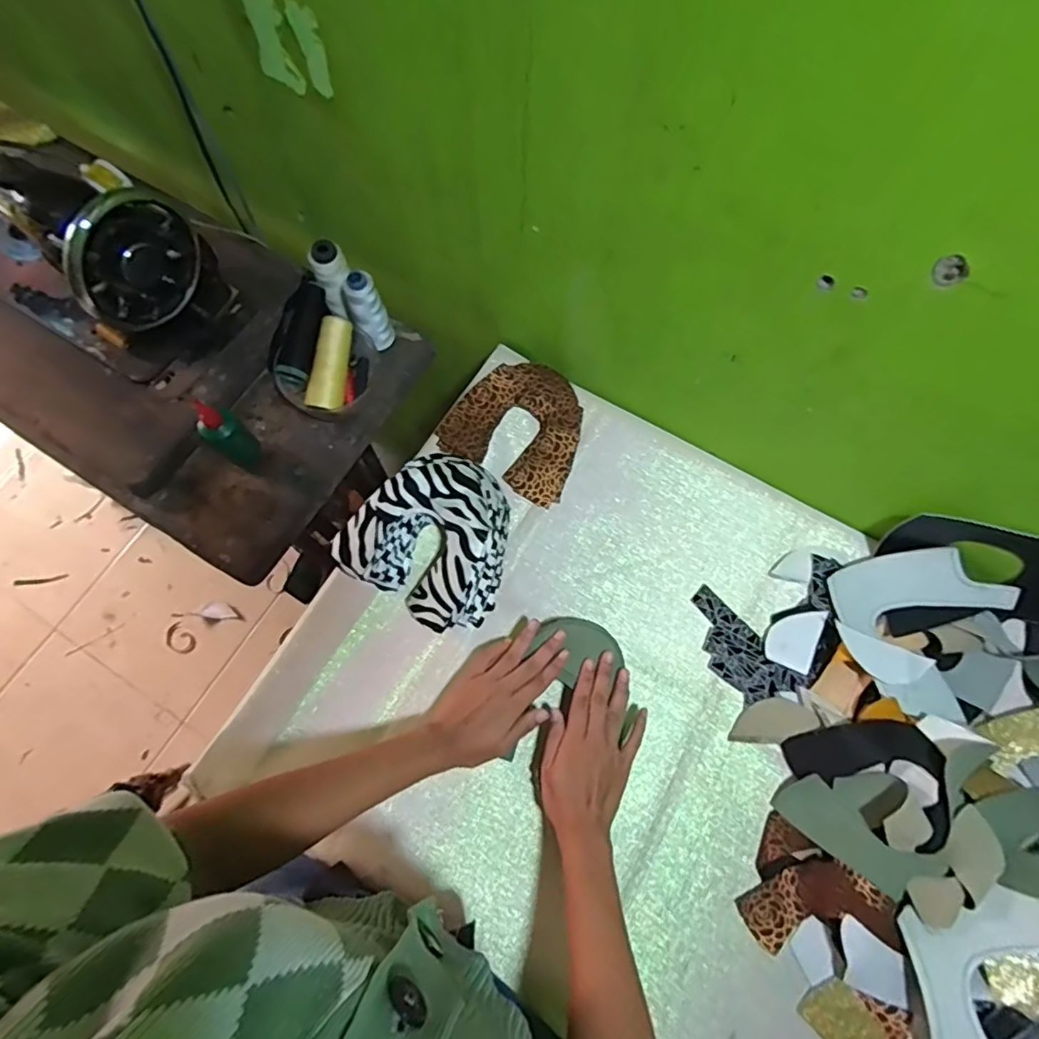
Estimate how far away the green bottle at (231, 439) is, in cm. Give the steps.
Edge pixels: (192, 403), (260, 460)
Physical span ≈ 10.5 cm
Span in the image = √((260 − 192)² + (460 − 403)²) = 89 px
Focal length ≈ 570 px
Depth = focal length × physical span / span in the image = 570 × 10.5 / 89 = 67.2 cm
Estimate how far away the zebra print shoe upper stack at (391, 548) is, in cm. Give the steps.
Edge pixels: (354, 512), (494, 607)
Physical span ≈ 19.0 cm
Span in the image = √((494 − 354)² + (607 − 512)²) = 169 px
Depth = focal length × physical span / span in the image = 570 × 19.0 / 169 = 64.1 cm
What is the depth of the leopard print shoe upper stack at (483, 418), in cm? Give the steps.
Edge pixels: (444, 416), (565, 485)
Physical span ≈ 17.2 cm
Span in the image = √((565 − 444)² + (485 − 416)²) = 139 px
Depth = focal length × physical span / span in the image = 570 × 17.2 / 139 = 70.5 cm
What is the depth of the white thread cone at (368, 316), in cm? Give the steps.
Edge pixels: (349, 272), (385, 351)
Physical span ≈ 10.7 cm
Span in the image = √((385 − 349)² + (351 − 272)²) = 87 px
Depth = focal length × physical span / span in the image = 570 × 10.7 / 87 = 70.1 cm
